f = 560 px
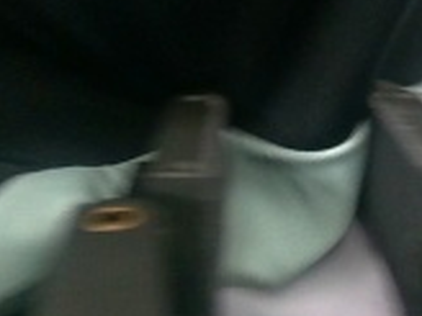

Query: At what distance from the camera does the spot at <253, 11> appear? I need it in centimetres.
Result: About 9.1 centimeters.
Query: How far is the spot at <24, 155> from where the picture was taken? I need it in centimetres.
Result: About 10.9 centimeters.
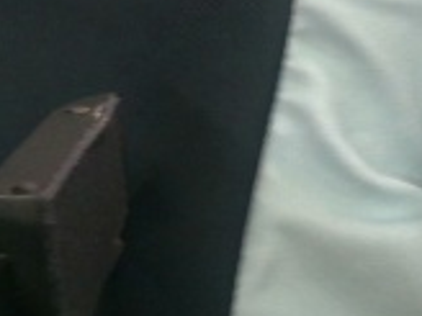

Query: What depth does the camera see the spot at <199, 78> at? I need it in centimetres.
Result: About 14.8 centimeters.
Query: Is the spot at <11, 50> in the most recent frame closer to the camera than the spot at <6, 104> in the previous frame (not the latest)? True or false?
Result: False.
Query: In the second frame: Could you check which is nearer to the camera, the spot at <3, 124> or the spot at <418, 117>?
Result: The spot at <418, 117>.
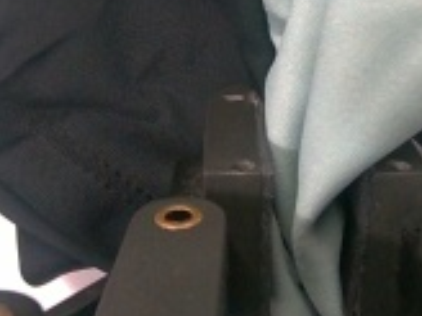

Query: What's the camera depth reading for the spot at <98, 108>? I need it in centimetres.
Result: About 13.4 centimeters.
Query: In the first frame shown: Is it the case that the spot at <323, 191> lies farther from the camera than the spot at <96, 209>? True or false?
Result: True.
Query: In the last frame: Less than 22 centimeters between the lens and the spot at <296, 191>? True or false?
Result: True.
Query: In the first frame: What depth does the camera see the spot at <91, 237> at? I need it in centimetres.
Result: About 7.1 centimeters.
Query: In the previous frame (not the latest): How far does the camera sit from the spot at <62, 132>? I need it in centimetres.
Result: About 8.9 centimeters.
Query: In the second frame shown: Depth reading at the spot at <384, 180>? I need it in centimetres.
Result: About 10.8 centimeters.
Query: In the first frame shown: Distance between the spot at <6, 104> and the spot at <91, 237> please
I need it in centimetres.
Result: About 4.5 centimeters.
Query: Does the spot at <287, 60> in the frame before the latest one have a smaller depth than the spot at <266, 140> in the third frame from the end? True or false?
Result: False.
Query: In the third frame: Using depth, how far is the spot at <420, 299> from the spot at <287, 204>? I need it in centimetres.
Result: About 2.5 centimeters.
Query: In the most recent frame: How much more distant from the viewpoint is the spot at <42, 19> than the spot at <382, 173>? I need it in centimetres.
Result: About 6.2 centimeters.
